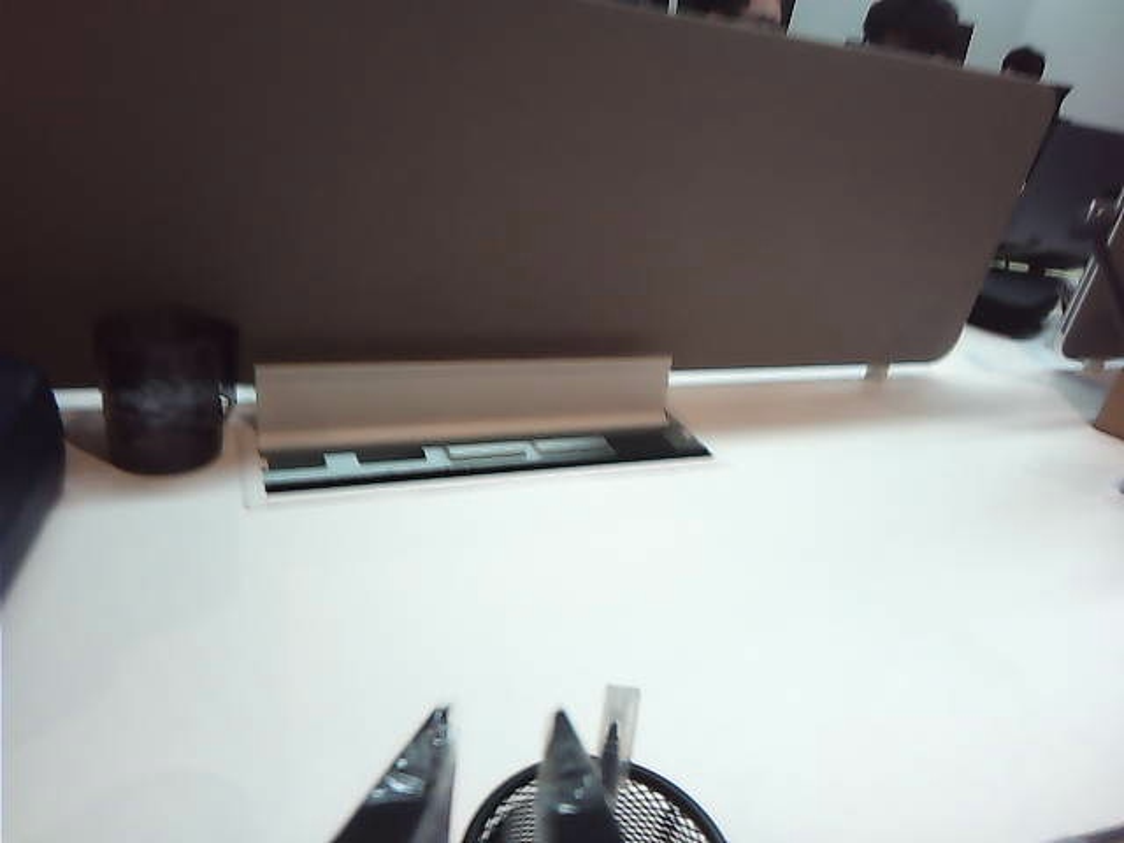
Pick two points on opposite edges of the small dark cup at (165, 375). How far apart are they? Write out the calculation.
Real span ≈ 11.7 cm
Opposite edges: (165, 308), (165, 475)
Span in the image = 475 - 308 = 167 px
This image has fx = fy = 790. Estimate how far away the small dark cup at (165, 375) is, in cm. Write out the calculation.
Depth = focal length · real span / span in the image = 790 · 11.7 / 167 = 55.3 cm
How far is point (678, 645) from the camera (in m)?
0.49
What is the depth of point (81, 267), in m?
0.55
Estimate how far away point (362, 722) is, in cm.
40.1
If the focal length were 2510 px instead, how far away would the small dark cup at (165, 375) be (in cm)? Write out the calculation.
Depth = focal length · real span / span in the image = 2510 · 11.7 / 167 = 175.9 cm
